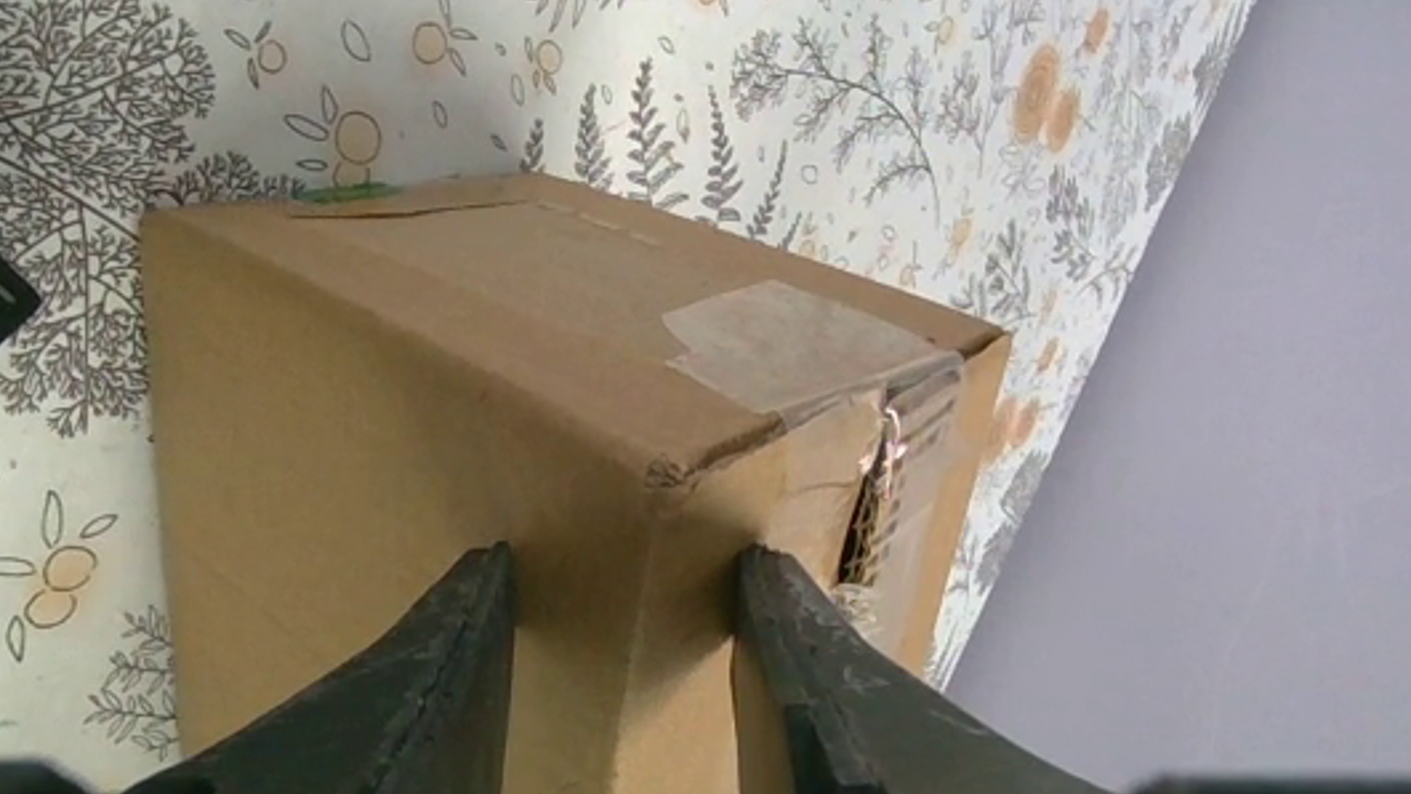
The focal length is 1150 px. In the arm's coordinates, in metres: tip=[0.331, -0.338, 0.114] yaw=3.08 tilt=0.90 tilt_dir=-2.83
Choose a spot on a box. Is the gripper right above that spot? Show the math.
Box: pixel (483, 361)
Where the gripper would land: (188, 316)
Error right in the picture ~ -0.005 m, after correcting for the viewing angle (in raw pixels, the point is right of the landing spot)
Error up in the picture ~ 0.026 m, after correcting for the viewing angle (in raw pixels, the point is below the landing spot)
Picture right, in the arm's axes = (cos(yaw), sin(yaw)) = (cos(3.08), sin(3.08)) = (-0.998, 0.062)
Picture up, in the arm's axes = (-sin(yaw), cos(yaw)) = (-0.062, -0.998)
Move = error right * picture right + error up * picture up = -0.005 * (-0.998, 0.062) + 0.026 * (-0.062, -0.998) = (0.003, -0.026) m
Target = tip + move = (0.331, -0.338) + (0.003, -0.026) = (0.334, -0.364) m
Length of the move = sqrt(0.003**2 + (-0.026)**2) = 0.026 m
Lined up (within 0.02 m)? 0.026 >= 0.02, so no
